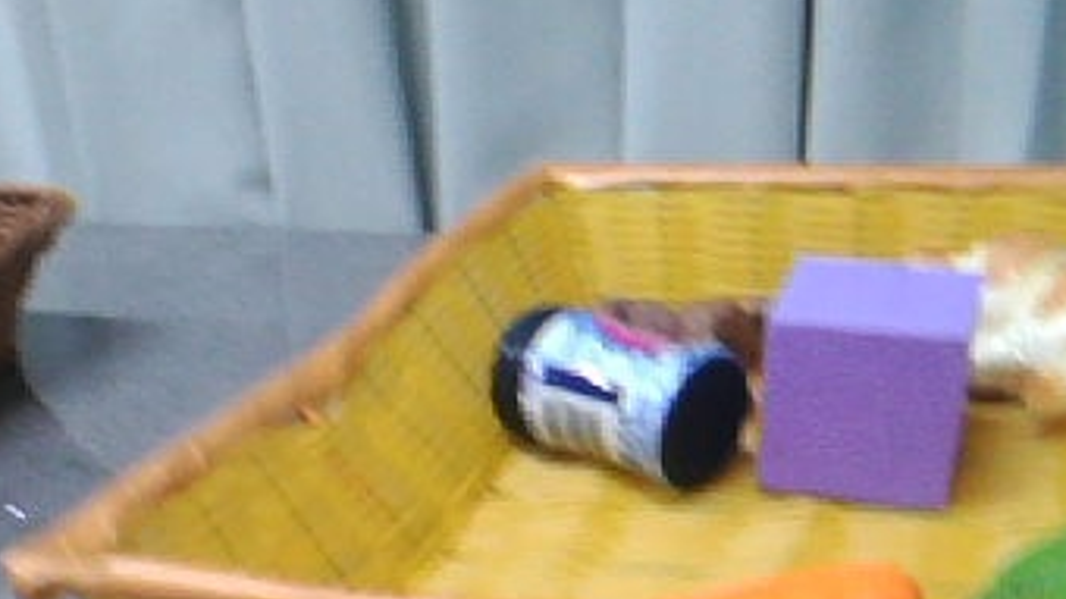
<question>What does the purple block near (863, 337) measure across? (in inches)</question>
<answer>2.3 inches.</answer>
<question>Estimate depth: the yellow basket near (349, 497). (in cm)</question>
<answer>44.8 centimetres.</answer>
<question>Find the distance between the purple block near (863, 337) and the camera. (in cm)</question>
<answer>45.9 centimetres.</answer>
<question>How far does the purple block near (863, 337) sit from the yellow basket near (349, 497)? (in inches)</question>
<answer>6.3 inches.</answer>
